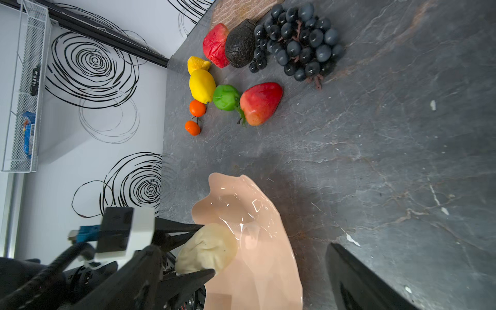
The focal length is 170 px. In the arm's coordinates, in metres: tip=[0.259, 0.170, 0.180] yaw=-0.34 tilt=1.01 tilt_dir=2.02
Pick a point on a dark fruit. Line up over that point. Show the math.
Dark fruit: at (316, 39)
Where the gripper would land: (348, 215)
Error right in the picture ≈ -0.001 m
Error up in the picture ≈ 0.197 m
Picture right, in the arm's axes = (cos(yaw), sin(yaw)) = (cos(-0.34), sin(-0.34)) = (0.943, -0.333)
Picture up, in the arm's axes = (-sin(yaw), cos(yaw)) = (0.333, 0.943)
Move = error right * picture right + error up * picture up = -0.001 * (0.943, -0.333) + 0.197 * (0.333, 0.943) = (0.065, 0.186) m
New position = tip + move = (0.259, 0.170) + (0.065, 0.186) = (0.324, 0.356) m
Length of the move = sqrt(0.065^2 + 0.186^2) = 0.197 m
Lined up before the move (within 0.02 m)? 0.197 >= 0.02, so no
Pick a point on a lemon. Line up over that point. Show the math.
Lemon: at (202, 83)
Where the gripper would land: (348, 215)
Error right in the picture ≈ -0.263 m
Error up in the picture ≈ 0.256 m
Picture right, in the arm's axes = (cos(yaw), sin(yaw)) = (cos(-0.34), sin(-0.34)) = (0.943, -0.333)
Picture up, in the arm's axes = (-sin(yaw), cos(yaw)) = (0.333, 0.943)
Move = error right * picture right + error up * picture up = -0.263 * (0.943, -0.333) + 0.256 * (0.333, 0.943) = (-0.163, 0.329) m
New position = tip + move = (0.259, 0.170) + (-0.163, 0.329) = (0.096, 0.499) m
Length of the move = sqrt((-0.163)^2 + 0.329^2) = 0.367 m
Lined up before the move (within 0.02 m)? 0.367 >= 0.02, so no
